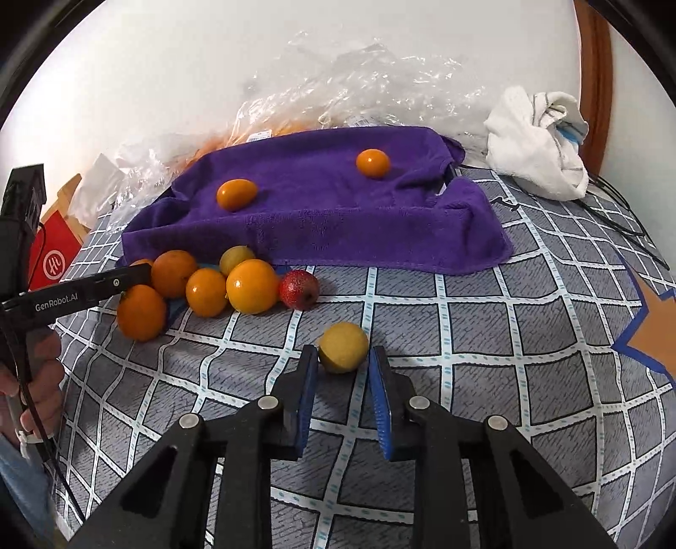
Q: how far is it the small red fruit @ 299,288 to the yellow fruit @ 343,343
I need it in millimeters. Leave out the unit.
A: 47
